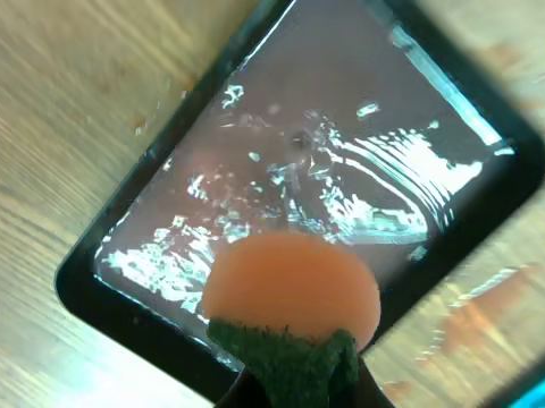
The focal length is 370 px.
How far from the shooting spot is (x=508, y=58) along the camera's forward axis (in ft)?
0.700

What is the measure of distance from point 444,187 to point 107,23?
23.2 cm

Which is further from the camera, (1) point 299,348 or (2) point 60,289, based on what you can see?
(2) point 60,289

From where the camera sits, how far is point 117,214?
256mm

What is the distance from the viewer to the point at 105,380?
31.0 cm

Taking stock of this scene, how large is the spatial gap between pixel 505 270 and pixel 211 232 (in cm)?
21.5

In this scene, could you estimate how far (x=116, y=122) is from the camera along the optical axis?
0.243 metres

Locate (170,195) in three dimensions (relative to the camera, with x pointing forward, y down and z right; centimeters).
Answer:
(25.1, -0.6, -6.7)

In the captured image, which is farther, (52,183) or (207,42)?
(52,183)

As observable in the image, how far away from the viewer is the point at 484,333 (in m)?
0.274

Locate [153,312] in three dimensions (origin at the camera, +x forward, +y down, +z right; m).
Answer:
(0.279, 0.080, -0.087)

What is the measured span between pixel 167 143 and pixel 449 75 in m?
0.180

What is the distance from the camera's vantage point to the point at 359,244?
252mm

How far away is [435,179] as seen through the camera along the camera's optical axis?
0.768ft

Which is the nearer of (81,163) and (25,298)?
(81,163)

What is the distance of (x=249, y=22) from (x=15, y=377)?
12.94 inches

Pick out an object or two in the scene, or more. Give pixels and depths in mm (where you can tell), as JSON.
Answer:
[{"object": "orange sponge", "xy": [291, 289]}, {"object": "black tray", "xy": [313, 170], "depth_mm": 239}]

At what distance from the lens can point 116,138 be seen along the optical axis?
24.7 cm
